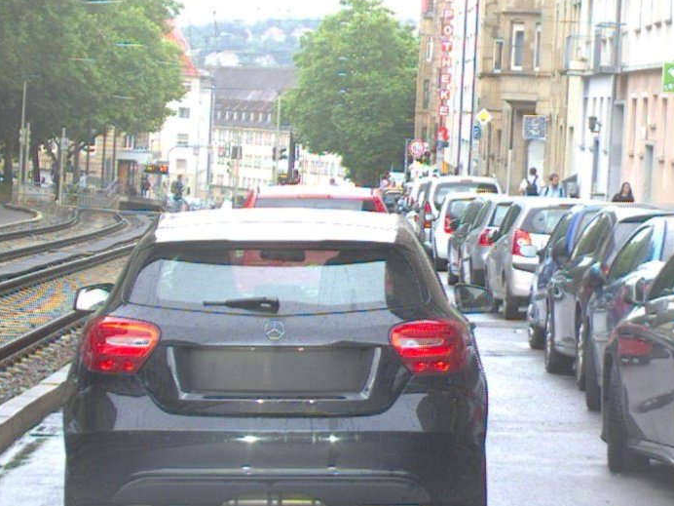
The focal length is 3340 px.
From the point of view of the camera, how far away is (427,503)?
43.2 ft

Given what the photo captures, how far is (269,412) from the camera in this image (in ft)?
43.1

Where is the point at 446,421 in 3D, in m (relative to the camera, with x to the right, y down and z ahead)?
(0.43, 0.66, 13.16)

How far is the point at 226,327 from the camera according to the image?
13.2 metres

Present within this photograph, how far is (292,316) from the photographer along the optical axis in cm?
1321

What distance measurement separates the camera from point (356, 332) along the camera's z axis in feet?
43.2

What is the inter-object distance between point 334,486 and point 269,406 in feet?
1.34

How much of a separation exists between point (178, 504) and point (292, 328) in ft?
2.70

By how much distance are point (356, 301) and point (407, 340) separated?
0.25 m

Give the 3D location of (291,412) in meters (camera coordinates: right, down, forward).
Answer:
(-0.18, 0.63, 13.15)

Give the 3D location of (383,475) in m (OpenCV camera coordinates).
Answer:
(0.18, 0.87, 13.14)

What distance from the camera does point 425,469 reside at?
43.0 ft

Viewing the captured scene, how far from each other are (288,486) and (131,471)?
0.63m

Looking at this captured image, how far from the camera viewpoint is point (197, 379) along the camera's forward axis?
13.2 meters

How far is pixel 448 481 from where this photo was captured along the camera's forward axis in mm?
13128

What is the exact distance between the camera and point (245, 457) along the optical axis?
13056 mm
